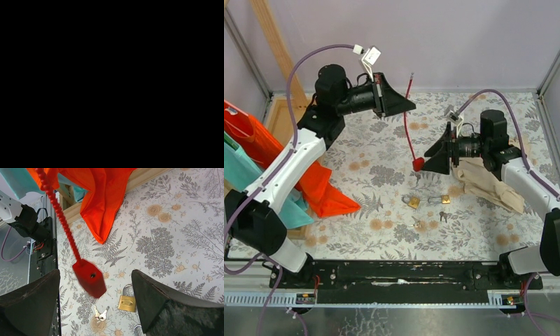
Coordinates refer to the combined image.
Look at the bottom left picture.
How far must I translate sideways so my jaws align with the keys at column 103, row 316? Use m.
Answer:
0.016 m to the right, roughly.
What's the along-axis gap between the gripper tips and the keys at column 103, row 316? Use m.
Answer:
The keys at column 103, row 316 is 0.031 m ahead.
